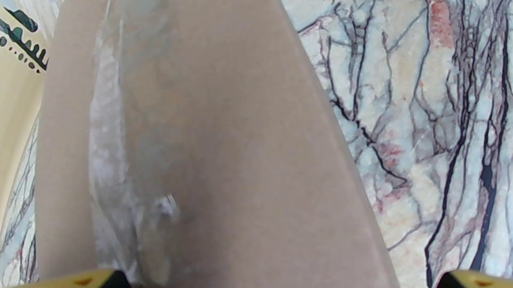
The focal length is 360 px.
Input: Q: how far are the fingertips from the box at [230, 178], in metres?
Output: 0.032 metres
